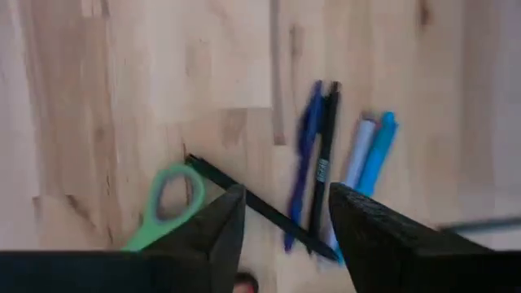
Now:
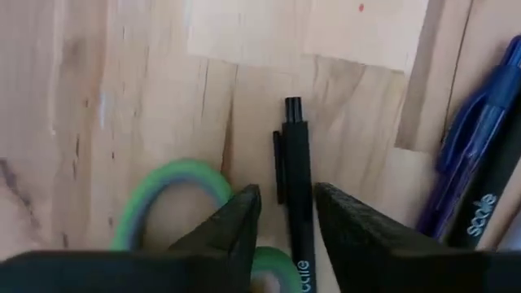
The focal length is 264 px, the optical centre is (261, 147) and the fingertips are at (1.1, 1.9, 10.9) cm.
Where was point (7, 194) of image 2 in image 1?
[75, 212]
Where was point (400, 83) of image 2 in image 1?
[268, 113]
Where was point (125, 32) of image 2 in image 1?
[123, 120]
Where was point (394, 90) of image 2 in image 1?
[266, 117]
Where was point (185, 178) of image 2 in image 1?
[173, 174]
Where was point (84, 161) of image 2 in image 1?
[112, 187]
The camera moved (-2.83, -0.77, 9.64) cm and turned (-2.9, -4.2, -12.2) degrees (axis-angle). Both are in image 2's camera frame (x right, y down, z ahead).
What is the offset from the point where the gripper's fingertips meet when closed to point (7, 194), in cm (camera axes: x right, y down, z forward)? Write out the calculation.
Match in image 1: (75, 212)
Lens distortion: small
Corrected for the turn = (75, 212) rotated by (2.9, 4.2, 12.2) degrees = (96, 159)
Shift in x = 96 − 7 = 89 px
Pixels from centre = 96 − 261 = -165 px
Depth = (focal length × move right − pixels from centre × move ahead) ÷ shift = (264 × (-2.83) − (-165) × 9.64) ÷ 89 = (-747.12 − (-1590.6)) ÷ 89 = 843.48 ÷ 89 = 9.5 cm
Right of the camera = (x − centre x) × depth ÷ focal length = (7 − 261) × 9.5 ÷ 264 = -9.1 cm
Down from the camera = (y − centre y) × depth ÷ focal length = (194 − 147) × 9.5 ÷ 264 = 1.7 cm
Offset = (right, down, depth) − fingertips = (-9.1, 1.7, 9.5) − (1.1, 1.9, 10.9) = (-10.2, -0.2, -1.4) cm
Is that point where the fingertips would close? no
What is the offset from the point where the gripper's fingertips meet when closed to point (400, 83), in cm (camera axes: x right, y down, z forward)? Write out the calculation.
Match in image 1: (268, 113)
Lens distortion: small
Corrected for the turn = (268, 113) rotated by (2.9, 4.2, 12.2) degrees = (296, 104)
Shift in x = 296 − 400 = -104 px
Pixels from centre = 296 − 261 = 35 px
Depth = (focal length × move right − pixels from centre × move ahead) ÷ shift = (264 × (-2.83) − 35 × 9.64) ÷ (-104) = (-747.12 − 337.4) ÷ (-104) = -1084.52 ÷ (-104) = 10.4 cm
Right of the camera = (x − centre x) × depth ÷ focal length = (400 − 261) × 10.4 ÷ 264 = 5.5 cm
Down from the camera = (y − centre y) × depth ÷ focal length = (83 − 147) × 10.4 ÷ 264 = -2.5 cm
Offset = (right, down, depth) − fingertips = (5.5, -2.5, 10.4) − (1.1, 1.9, 10.9) = (4.4, -4.4, -0.5) cm
Is that point where the fingertips would close? no
